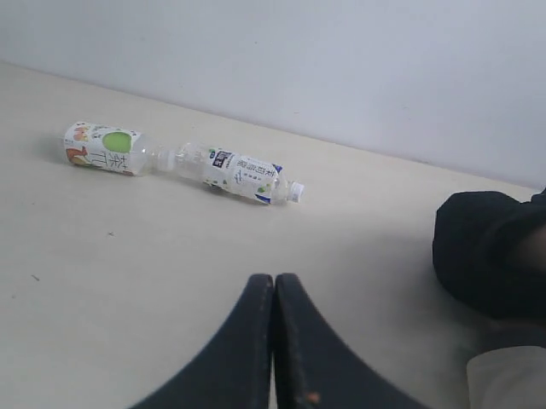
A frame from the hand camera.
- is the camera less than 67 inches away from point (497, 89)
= yes
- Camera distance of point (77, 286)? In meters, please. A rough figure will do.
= 0.52
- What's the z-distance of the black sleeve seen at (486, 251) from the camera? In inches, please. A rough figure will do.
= 19
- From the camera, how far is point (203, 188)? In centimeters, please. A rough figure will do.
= 69
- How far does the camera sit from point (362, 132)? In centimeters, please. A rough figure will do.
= 83
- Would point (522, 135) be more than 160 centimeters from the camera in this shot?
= no
